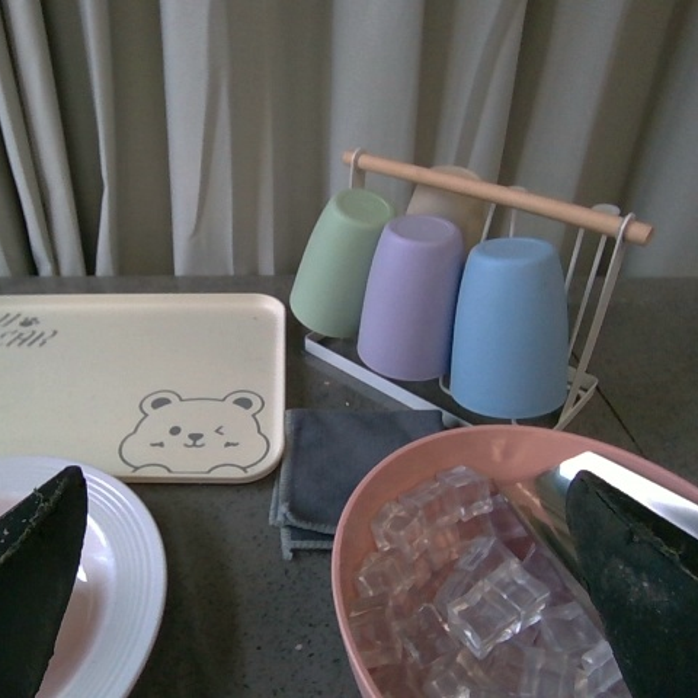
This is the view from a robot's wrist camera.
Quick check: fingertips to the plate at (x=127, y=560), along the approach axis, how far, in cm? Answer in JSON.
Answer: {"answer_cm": 15.9}
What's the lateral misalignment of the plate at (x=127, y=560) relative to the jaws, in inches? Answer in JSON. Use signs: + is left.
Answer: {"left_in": 3.9}
